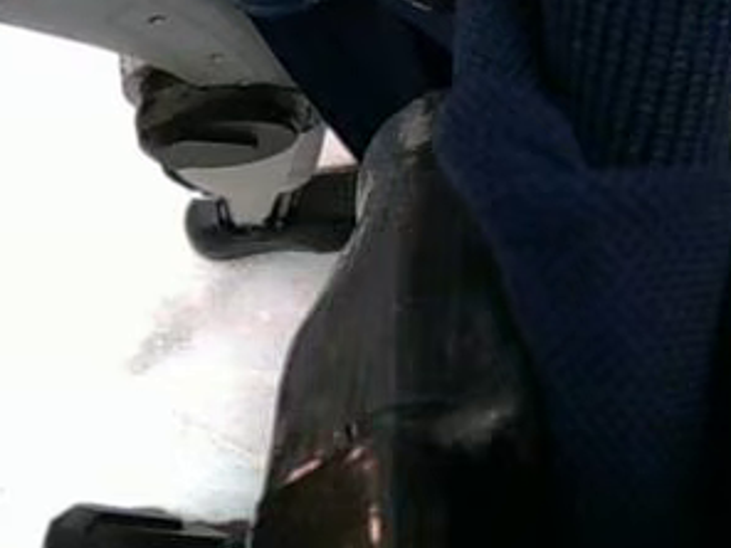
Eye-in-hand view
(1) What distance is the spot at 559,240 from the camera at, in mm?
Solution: That's 58 mm.
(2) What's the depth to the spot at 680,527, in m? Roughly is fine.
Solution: Its depth is about 0.06 m.
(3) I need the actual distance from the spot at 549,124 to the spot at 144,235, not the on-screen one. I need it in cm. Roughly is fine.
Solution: Around 79 cm.
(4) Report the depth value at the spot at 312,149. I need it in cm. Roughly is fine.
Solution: The camera is 54 cm from the spot at 312,149.
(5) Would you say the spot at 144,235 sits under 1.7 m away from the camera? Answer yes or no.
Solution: yes
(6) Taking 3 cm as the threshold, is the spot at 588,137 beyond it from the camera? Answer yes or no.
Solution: yes
